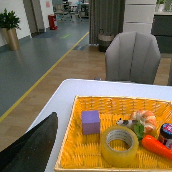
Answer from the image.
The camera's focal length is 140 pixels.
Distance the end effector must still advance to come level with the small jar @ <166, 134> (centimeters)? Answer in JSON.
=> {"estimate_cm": 20.8}
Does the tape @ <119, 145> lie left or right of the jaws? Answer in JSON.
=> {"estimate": "right"}
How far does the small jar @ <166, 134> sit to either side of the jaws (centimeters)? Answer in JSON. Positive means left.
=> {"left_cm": -18.1}
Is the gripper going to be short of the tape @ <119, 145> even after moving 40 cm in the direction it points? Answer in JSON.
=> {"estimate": false}
